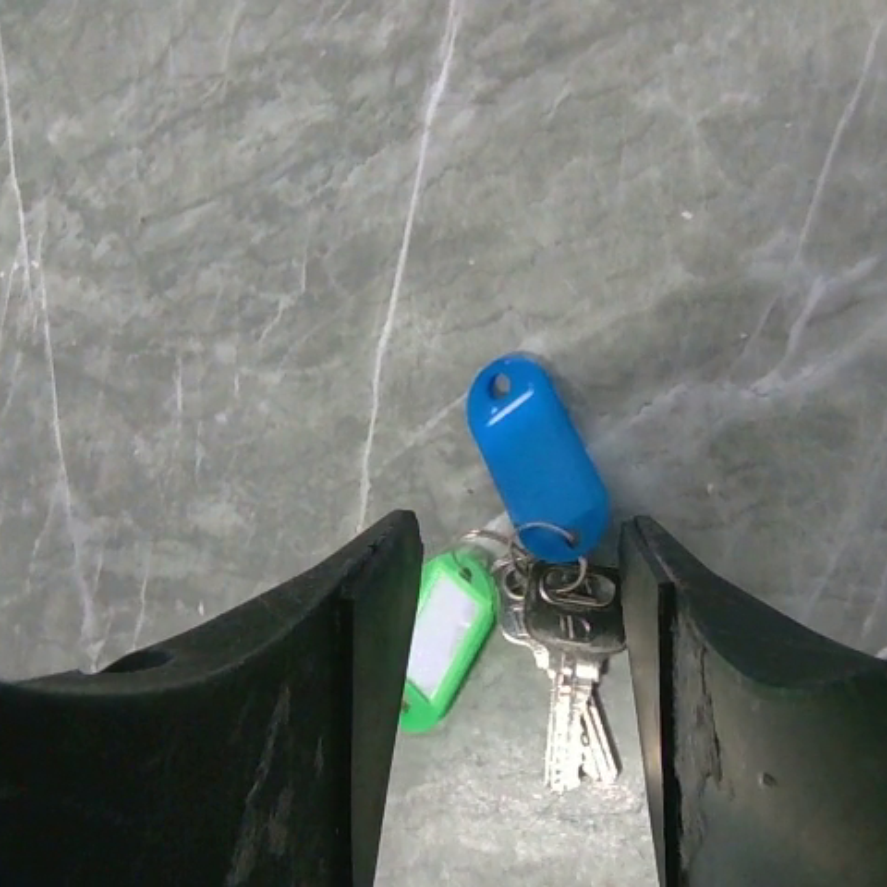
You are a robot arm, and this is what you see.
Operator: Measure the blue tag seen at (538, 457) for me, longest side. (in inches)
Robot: 1.9 inches
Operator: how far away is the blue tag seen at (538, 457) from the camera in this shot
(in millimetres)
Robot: 156 millimetres
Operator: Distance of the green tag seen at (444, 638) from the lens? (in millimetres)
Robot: 172 millimetres
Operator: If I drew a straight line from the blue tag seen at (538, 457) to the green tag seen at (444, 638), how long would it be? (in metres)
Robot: 0.051 metres
